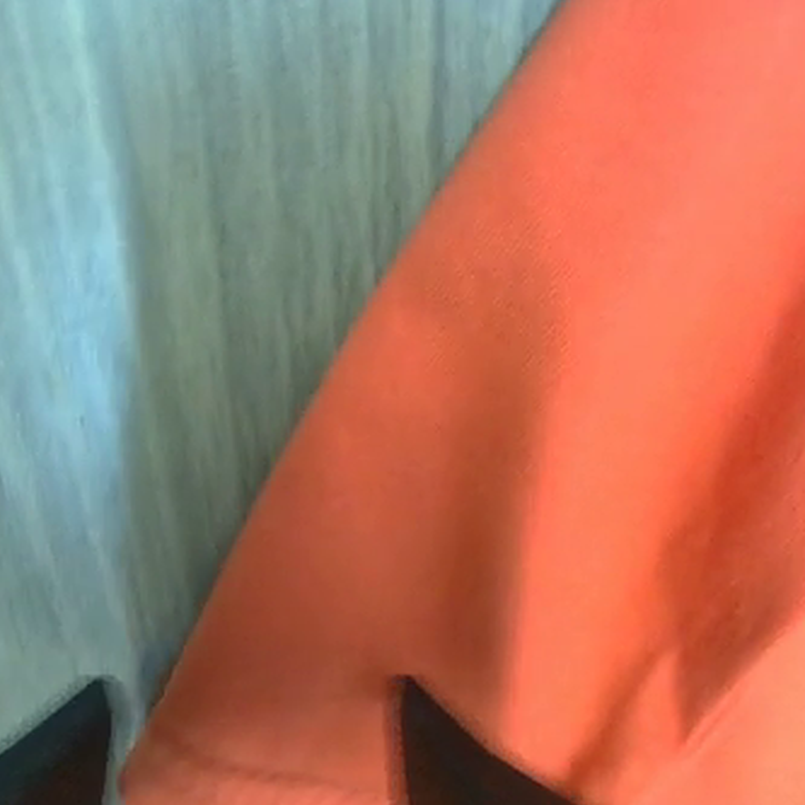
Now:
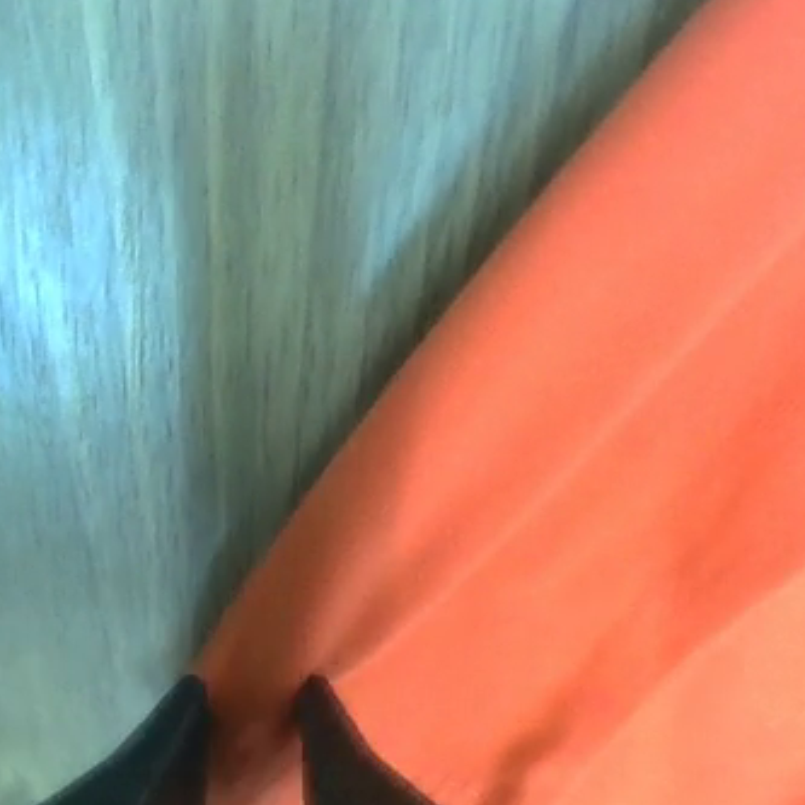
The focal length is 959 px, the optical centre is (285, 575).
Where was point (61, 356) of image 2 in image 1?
[15, 476]
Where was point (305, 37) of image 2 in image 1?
[184, 173]
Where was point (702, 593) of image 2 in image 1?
[668, 648]
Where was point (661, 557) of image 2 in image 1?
[618, 615]
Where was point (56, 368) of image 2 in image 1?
[13, 487]
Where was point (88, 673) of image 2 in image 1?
hidden
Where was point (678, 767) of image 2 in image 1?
out of view
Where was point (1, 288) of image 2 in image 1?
out of view
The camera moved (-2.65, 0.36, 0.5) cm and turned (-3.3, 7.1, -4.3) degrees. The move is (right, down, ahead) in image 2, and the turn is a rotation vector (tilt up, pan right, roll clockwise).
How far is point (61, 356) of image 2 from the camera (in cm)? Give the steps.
In image 1: (15, 476)
Lens distortion: small
Corrected for the turn = (15, 476) rotated by (3.3, -7.1, 4.3) degrees = (-111, 388)
Shift in x = -111 − 61 = -172 px
Pixels from centre = -111 − 285 = -396 px
Depth = (focal length × move right − pixels from centre × move ahead) / shift = (959 × (-2.65) − (-396) × 0.5) / (-172) = (-2541.35 − (-198)) / (-172) = -2343.35 / (-172) = 13.6 cm
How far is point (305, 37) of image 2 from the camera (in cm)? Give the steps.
In image 1: (184, 173)
Lens distortion: small
Corrected for the turn = (184, 173) rotated by (3.3, -7.1, 4.3) degrees = (92, 86)
Shift in x = 92 − 305 = -213 px
Pixels from centre = 92 − 285 = -193 px
Depth = (focal length × move right − pixels from centre × move ahead) / shift = (959 × (-2.65) − (-193) × 0.5) / (-213) = (-2541.35 − (-96.5)) / (-213) = -2444.85 / (-213) = 11.5 cm
